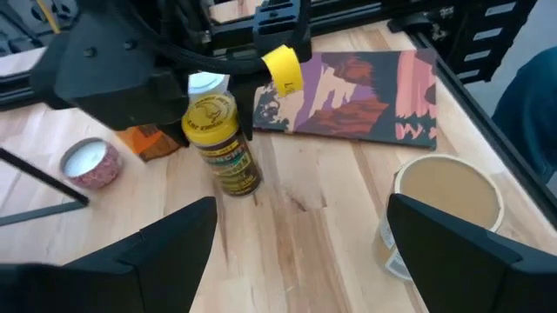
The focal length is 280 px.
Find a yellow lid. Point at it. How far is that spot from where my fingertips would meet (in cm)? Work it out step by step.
Where the fingertips would meet: at (307, 208), depth ≈ 11.0 cm
Yellow lid: at (210, 122), depth ≈ 22.6 cm
Forward = object depth - fingertip depth = 22.6 - 11.0 = 11.6 cm
Right of the fingertips ≈ -6.7 cm
Down from the fingertips ≈ -4.9 cm
Total distance = sqrt(forward^2 + right^2 + down^2) = sqrt(11.6^2 + (-6.7)^2 + (-4.9)^2) = 14.3 cm
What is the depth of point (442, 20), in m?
0.47
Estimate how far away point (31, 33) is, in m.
2.01
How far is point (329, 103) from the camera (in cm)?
35.7
